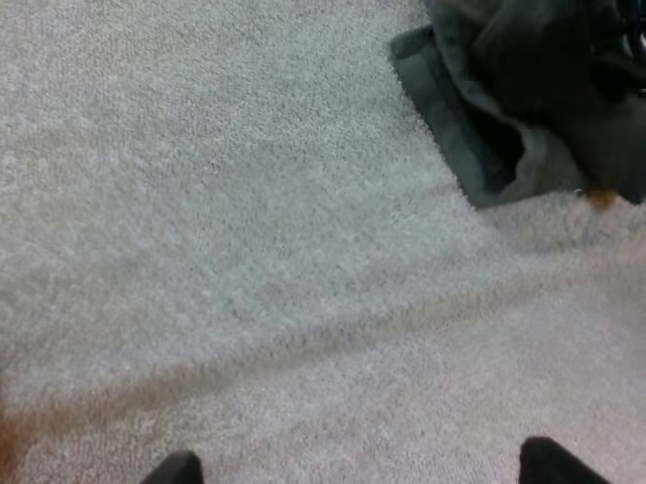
[request] When you look at this picture and think about how far things are from the camera, which would you say is nearer, the point at (128, 308) or the point at (550, 312)? Return JSON.
[reply] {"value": "point at (128, 308)"}
[request] In three-dimensional space, how far apart are the point at (41, 430) and the point at (192, 225) in centimetres? Return JSON.
[reply] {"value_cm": 12}
[request] Is the point at (254, 324) less than 50 cm out from the lens? Return JSON.
[reply] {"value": true}
[request] Camera distance of the point at (273, 24) in centimetres? Return JSON.
[reply] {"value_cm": 38}
[request] Which one's nearer, the point at (192, 225) or the point at (41, 430)? Return JSON.
[reply] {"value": "point at (41, 430)"}
